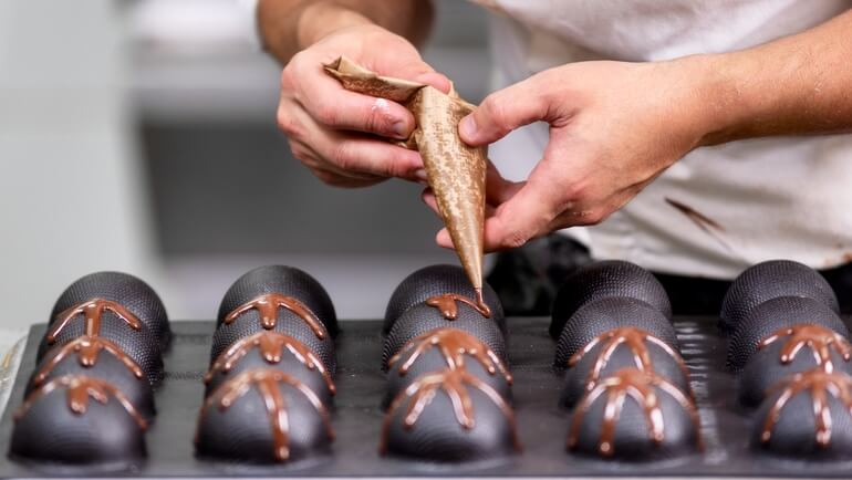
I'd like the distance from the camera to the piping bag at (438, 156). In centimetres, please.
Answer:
106.8 centimetres
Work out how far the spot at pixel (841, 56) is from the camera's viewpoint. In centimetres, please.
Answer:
109.1 centimetres
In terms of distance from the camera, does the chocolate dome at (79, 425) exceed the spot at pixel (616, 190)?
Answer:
No
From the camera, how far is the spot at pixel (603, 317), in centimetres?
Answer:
103.5 centimetres
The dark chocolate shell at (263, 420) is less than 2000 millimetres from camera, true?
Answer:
Yes
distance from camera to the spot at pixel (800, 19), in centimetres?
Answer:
117.0 centimetres
